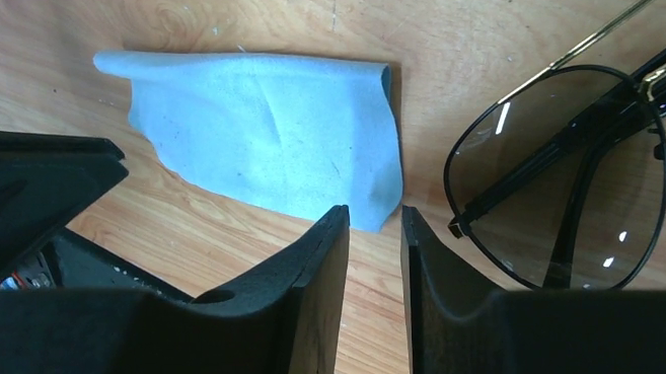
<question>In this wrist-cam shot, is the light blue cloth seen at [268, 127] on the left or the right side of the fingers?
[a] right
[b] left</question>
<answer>[b]</answer>
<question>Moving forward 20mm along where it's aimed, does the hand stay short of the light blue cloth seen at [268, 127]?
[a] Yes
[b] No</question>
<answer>[a]</answer>
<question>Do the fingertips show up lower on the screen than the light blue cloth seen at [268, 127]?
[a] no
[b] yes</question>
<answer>[b]</answer>
